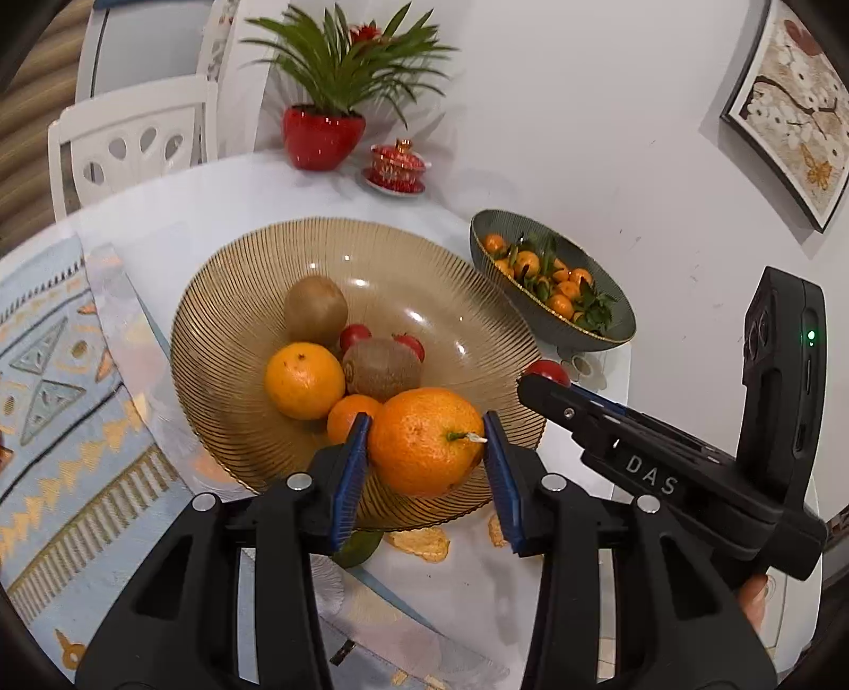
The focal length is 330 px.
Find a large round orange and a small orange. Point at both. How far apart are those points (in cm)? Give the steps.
Large round orange: at (419, 454), depth ≈ 9.9 cm
Small orange: at (340, 420), depth ≈ 19.7 cm
Offset in the image plane ≈ 5.3 cm
Depth offset = 19.7 − 9.9 = 9.8 cm
Straight-line distance = √(offset in the image plane² + depth offset²) = √(5.3² + 9.8²) = 11.1 cm
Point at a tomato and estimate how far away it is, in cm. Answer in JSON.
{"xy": [355, 329], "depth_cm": 27.3}
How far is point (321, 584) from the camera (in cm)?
14.6
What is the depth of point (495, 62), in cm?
40.0
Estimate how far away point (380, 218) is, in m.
0.48
